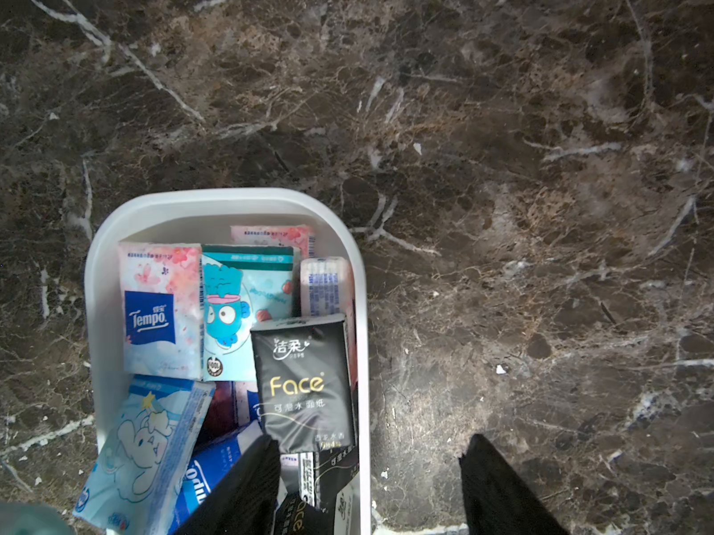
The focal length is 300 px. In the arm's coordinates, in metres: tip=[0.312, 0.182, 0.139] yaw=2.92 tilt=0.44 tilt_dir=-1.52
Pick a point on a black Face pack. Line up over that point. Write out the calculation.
Black Face pack: pixel (300, 346)
Spot straight below the gripper: (389, 338)
Offset right in the image: about -0.039 m
Offset up in the image: about 0.015 m (as if seen from straight overhead; perspective puts the point's pixel below the landing spot)
Image right, in the arm's axes = (cos(yaw), sin(yaw)) = (cos(2.92), sin(2.92)) = (-0.976, 0.220)
Image up, in the arm's axes = (-sin(yaw), cos(yaw)) = (-0.220, -0.976)
Move = offset right * image right + offset up * image up = -0.039 * (-0.976, 0.220) + 0.015 * (-0.220, -0.976) = (0.035, -0.023) m
Goal = tip + move = (0.312, 0.182) + (0.035, -0.023) = (0.347, 0.159) m
Distance to move = sqrt(0.035^2 + (-0.023)^2) = 0.042 m
Lined up already (within 0.02 m)? 0.042 >= 0.02, so no
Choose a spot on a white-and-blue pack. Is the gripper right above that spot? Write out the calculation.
White-and-blue pack: pixel (128, 496)
Spot straight below the gripper: (389, 338)
Offset right in the image: about -0.131 m
Offset up in the image: about -0.061 m
Image right, in the arm's axes = (cos(yaw), sin(yaw)) = (cos(2.92), sin(2.92)) = (-0.976, 0.220)
Image up, in the arm's axes = (-sin(yaw), cos(yaw)) = (-0.220, -0.976)
Move = offset right * image right + offset up * image up = -0.131 * (-0.976, 0.220) + (-0.061) * (-0.220, -0.976) = (0.141, 0.031) m
Goal = tip + move = (0.312, 0.182) + (0.141, 0.031) = (0.453, 0.213) m
Distance to move = sqrt(0.141^2 + 0.031^2) = 0.144 m
Lined up (within 0.02 m)? 0.144 >= 0.02, so no
